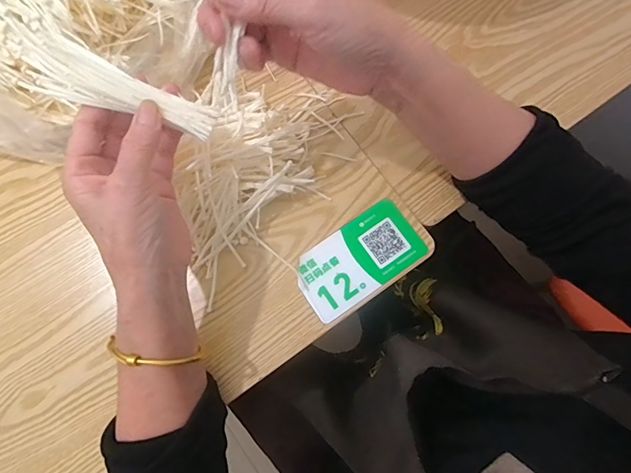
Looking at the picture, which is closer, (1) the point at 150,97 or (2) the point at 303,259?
(1) the point at 150,97

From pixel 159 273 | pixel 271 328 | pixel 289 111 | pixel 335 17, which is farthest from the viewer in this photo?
pixel 289 111

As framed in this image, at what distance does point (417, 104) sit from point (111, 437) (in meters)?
0.30

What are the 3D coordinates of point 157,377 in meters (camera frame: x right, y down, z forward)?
(-0.102, 0.091, 0.269)

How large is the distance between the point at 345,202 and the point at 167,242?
0.533 feet

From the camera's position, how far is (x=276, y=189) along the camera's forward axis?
0.35 m

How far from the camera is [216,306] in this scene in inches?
13.87

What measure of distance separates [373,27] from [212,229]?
0.666 ft

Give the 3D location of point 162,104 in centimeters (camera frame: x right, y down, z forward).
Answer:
(-10.0, -8.7, 27.4)

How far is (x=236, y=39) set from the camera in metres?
0.25

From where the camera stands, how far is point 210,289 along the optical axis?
355mm

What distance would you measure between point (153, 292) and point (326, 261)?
0.484ft

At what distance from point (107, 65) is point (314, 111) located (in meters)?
0.18

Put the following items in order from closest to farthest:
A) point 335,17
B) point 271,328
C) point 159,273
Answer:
point 335,17, point 159,273, point 271,328

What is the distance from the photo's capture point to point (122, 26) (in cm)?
34.9

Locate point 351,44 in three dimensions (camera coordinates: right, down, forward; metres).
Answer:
(0.021, -0.110, 0.242)

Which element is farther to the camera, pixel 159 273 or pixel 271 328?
pixel 271 328

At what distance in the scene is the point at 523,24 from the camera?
409 mm

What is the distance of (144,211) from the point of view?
250 mm

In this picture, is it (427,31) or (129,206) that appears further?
(427,31)

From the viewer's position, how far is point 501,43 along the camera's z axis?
40.5 cm

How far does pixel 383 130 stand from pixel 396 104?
9.8 centimetres

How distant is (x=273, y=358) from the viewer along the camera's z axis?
0.34m
